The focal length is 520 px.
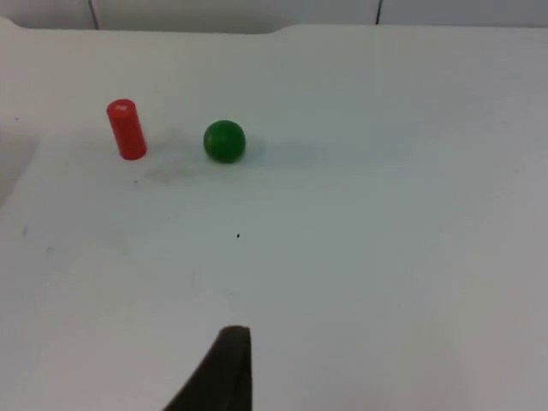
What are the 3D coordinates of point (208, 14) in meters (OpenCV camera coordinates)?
(-0.090, -0.289, 0.735)

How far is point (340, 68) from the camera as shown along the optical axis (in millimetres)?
664

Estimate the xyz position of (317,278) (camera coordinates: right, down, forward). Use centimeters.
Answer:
(3.9, 5.2, 45.9)

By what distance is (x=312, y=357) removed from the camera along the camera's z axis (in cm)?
41.1

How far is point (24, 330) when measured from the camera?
432 millimetres

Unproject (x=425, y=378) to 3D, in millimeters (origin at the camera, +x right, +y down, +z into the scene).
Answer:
(116, 120, 399)

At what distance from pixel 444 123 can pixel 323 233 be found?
8.46 inches

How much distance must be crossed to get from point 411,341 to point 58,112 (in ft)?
1.533

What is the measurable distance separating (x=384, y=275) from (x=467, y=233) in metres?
0.096

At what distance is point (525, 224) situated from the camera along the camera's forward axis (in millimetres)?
495

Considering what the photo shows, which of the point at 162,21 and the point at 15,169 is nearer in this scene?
the point at 15,169

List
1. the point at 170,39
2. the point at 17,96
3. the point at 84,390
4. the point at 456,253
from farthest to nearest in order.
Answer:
1. the point at 170,39
2. the point at 17,96
3. the point at 456,253
4. the point at 84,390

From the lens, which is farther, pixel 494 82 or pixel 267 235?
pixel 494 82

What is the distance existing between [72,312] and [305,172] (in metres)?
0.261

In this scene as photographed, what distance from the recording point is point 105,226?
1.646ft

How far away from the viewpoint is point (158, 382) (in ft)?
1.314

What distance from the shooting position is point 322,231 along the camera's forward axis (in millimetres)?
494

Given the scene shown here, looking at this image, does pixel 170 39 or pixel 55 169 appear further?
pixel 170 39

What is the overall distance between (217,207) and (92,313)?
0.502ft

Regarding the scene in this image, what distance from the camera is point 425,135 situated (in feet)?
1.900

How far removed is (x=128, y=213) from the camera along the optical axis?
0.512m

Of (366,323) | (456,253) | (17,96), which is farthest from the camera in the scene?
(17,96)

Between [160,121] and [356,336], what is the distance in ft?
1.112
